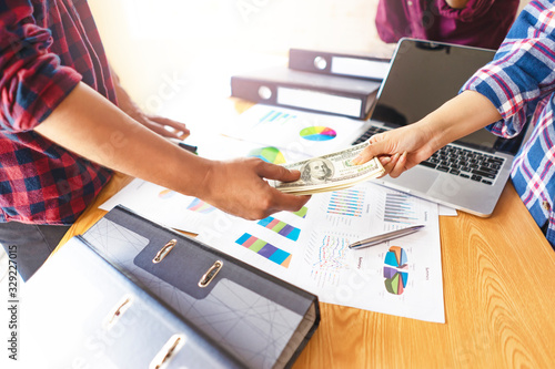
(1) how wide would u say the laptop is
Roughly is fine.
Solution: Probably around 294 mm.
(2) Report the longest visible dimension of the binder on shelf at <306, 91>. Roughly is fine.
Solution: around 269 mm
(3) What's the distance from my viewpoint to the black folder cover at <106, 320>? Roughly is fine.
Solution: Around 364 mm.
